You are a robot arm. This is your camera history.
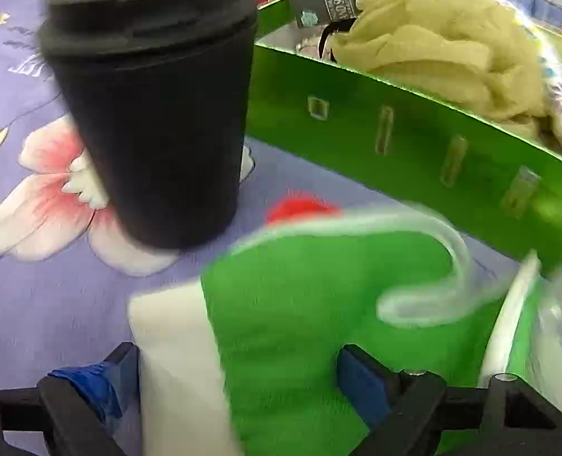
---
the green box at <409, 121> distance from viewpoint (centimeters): 18.9
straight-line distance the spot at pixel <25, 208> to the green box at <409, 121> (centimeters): 21.0
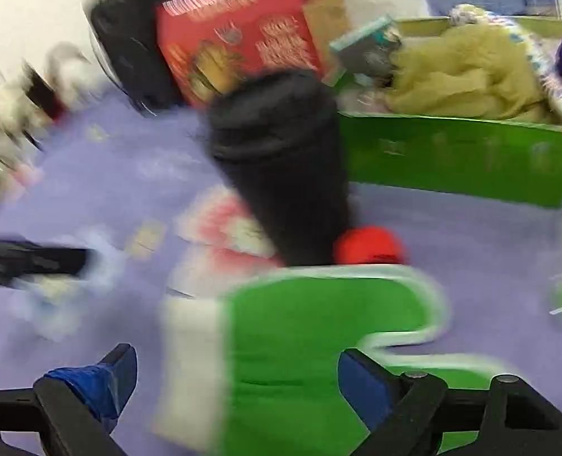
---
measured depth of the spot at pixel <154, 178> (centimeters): 46.9
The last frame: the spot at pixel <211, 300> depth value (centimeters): 28.9
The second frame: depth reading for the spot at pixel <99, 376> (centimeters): 9.3
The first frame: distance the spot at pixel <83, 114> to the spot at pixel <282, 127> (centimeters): 13.0
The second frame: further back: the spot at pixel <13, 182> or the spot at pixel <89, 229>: spot at pixel <13, 182>
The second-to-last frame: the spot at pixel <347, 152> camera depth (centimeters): 22.5
